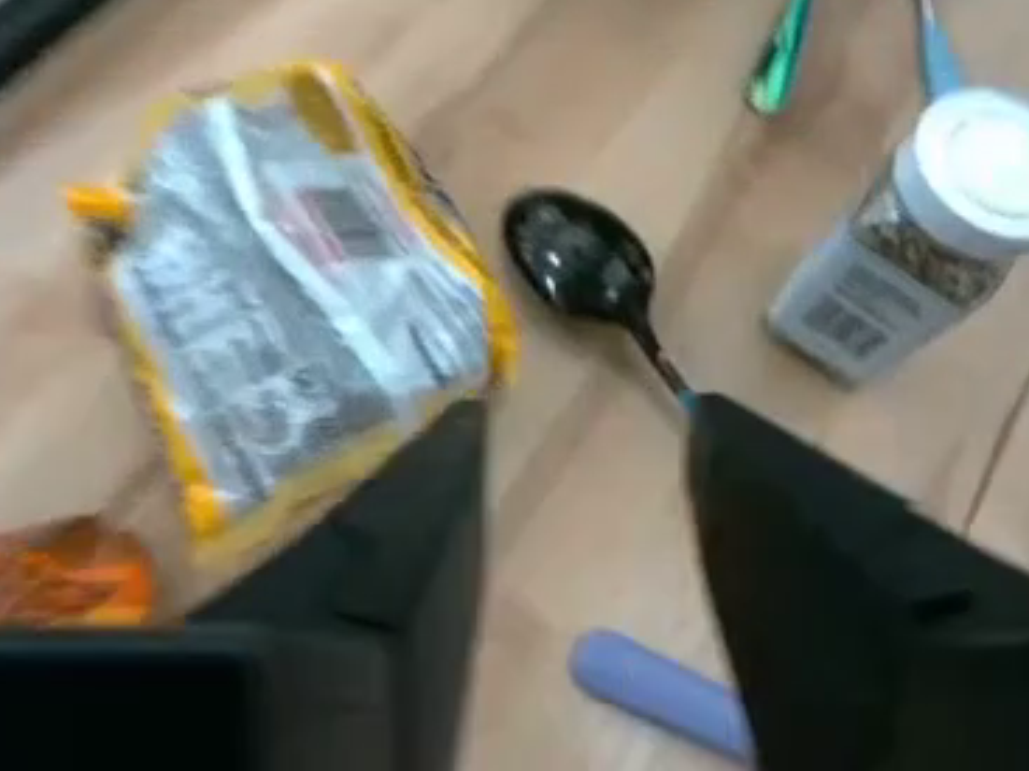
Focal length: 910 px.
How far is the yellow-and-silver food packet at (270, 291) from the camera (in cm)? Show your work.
Physical size ≈ 11.6 cm
Endpoints: (139, 388), (430, 174)
Size in pixels = √((430 − 139)² + (388 − 174)²) = 361 px
Distance from the camera = focal length × physical size ÷ size in pixels = 910 × 11.6 ÷ 361 = 29.2 cm
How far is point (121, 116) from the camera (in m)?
0.330
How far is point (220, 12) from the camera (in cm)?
35.4
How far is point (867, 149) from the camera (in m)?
0.359
